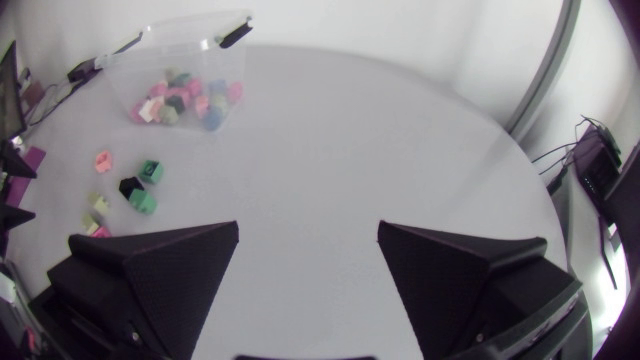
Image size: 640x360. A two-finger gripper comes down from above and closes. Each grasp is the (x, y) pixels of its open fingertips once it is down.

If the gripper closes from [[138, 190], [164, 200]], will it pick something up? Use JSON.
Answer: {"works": false, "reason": "blocked"}

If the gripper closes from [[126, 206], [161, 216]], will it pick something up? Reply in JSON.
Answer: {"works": true}

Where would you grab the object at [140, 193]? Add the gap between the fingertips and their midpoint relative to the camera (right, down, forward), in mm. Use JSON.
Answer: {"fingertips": [[139, 219], [151, 193]], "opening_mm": 46, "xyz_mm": [-239, 54, 262]}

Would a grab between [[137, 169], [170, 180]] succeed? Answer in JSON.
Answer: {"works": true}

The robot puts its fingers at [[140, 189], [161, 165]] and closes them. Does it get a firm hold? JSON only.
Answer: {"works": false, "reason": "blocked"}

